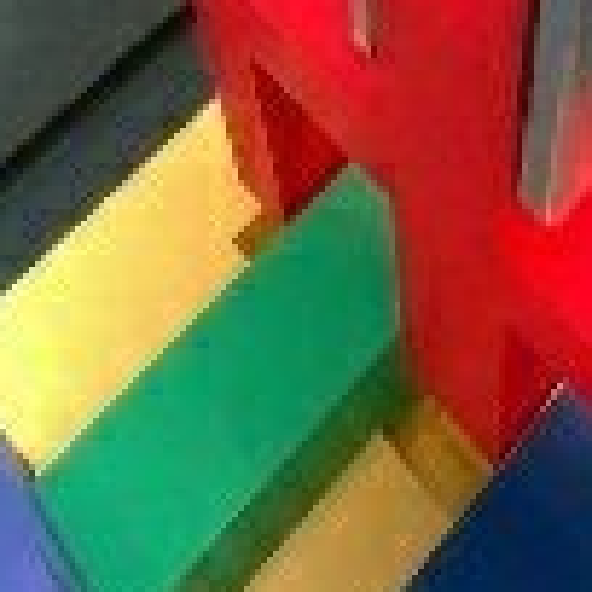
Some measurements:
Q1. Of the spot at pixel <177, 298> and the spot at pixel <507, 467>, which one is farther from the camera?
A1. spot at pixel <177, 298>

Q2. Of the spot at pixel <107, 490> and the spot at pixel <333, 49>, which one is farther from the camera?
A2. spot at pixel <107, 490>

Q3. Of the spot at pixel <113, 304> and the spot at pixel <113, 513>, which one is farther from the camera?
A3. spot at pixel <113, 304>

